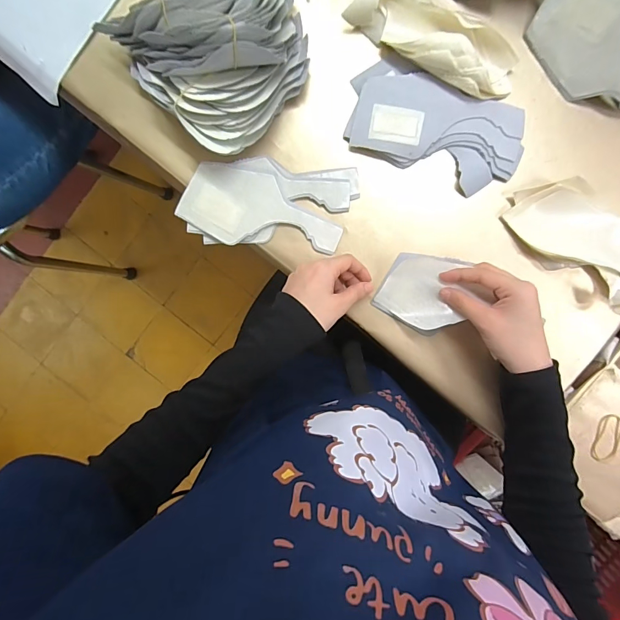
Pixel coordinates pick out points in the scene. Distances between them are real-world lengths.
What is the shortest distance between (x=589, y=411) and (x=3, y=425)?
1487mm

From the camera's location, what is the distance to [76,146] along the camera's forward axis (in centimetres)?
64.1

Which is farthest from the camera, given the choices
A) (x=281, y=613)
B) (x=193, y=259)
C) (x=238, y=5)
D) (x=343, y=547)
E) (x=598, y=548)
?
(x=193, y=259)

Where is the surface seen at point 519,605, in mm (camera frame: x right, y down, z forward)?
(119, 168, 219)

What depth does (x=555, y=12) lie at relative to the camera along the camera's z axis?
37.0 centimetres

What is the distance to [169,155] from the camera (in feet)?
1.419

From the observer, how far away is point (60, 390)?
121.5 centimetres

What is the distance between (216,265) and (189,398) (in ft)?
2.795

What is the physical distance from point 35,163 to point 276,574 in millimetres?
679

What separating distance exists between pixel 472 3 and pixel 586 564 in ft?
1.871

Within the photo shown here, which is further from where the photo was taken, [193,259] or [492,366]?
[193,259]

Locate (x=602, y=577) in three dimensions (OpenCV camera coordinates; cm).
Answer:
(52.9, 48.1, 69.3)

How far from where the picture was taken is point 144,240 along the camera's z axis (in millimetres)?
1137

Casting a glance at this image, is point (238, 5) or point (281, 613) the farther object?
point (238, 5)

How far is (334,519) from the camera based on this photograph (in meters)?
0.212

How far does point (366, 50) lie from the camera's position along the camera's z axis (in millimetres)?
414

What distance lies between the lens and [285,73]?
0.391 m

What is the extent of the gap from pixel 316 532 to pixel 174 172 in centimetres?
39.2

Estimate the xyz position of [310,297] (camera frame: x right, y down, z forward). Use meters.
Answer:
(0.000, -0.013, 0.364)

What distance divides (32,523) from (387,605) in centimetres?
19.7

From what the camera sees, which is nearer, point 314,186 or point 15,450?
point 314,186

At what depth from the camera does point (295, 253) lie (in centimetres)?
43.9

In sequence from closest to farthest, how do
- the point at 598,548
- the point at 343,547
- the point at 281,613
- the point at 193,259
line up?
1. the point at 281,613
2. the point at 343,547
3. the point at 598,548
4. the point at 193,259
